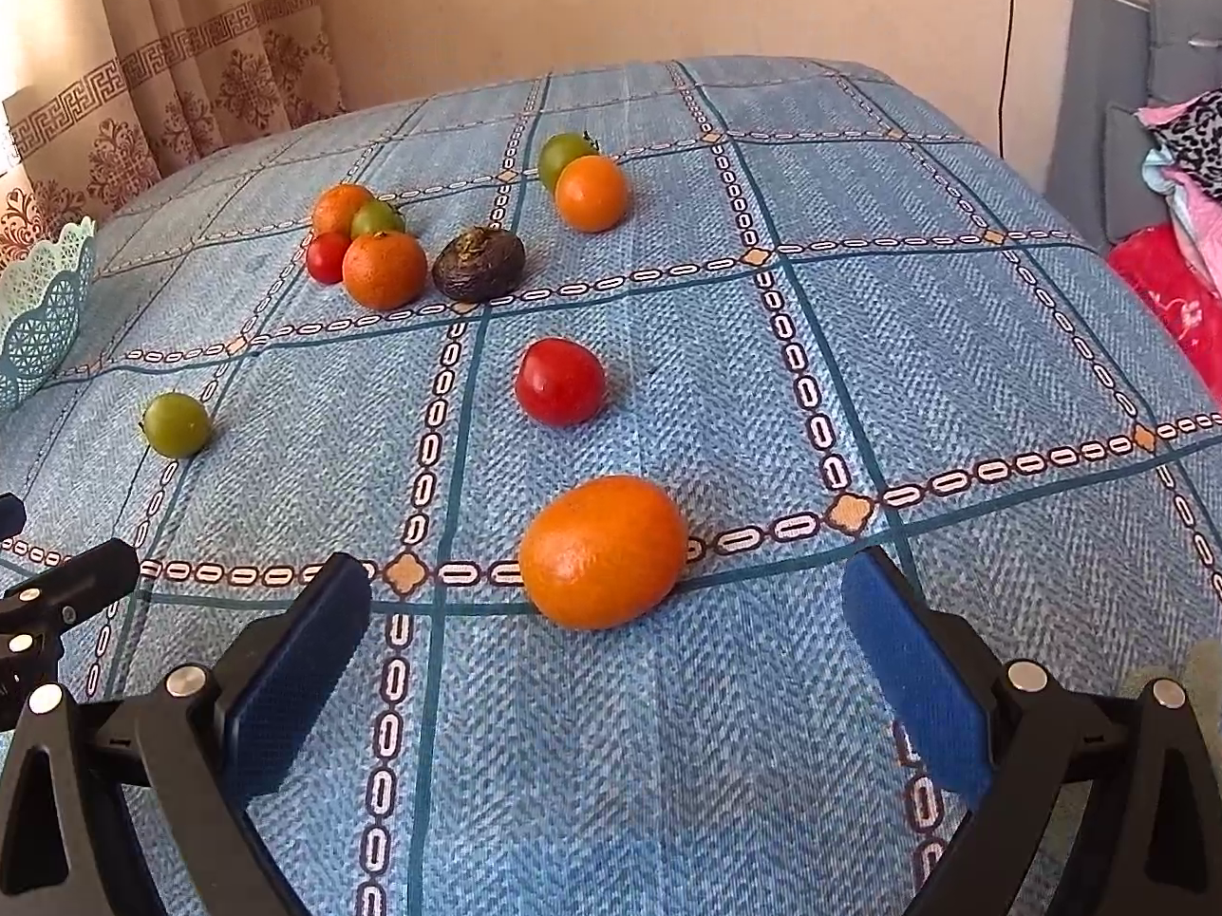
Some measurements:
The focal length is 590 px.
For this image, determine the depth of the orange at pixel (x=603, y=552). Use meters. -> 0.127 m
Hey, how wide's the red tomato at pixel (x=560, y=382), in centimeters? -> 3.0 cm
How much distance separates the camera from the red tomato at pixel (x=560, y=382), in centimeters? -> 18.0 cm
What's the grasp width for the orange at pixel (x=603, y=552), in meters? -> 0.042 m
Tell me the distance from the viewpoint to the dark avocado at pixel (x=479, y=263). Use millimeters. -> 237 mm
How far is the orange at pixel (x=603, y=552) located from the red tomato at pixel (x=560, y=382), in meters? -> 0.067 m
